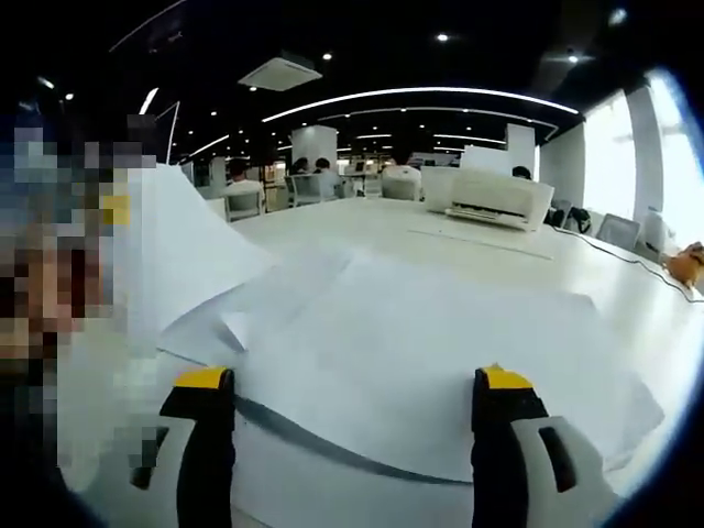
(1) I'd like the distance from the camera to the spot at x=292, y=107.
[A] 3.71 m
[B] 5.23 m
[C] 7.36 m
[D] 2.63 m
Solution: D
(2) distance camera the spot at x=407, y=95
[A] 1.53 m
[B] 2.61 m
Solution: B
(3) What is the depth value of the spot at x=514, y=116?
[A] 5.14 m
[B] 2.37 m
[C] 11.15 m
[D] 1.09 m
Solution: B
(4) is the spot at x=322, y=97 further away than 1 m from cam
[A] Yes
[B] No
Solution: A
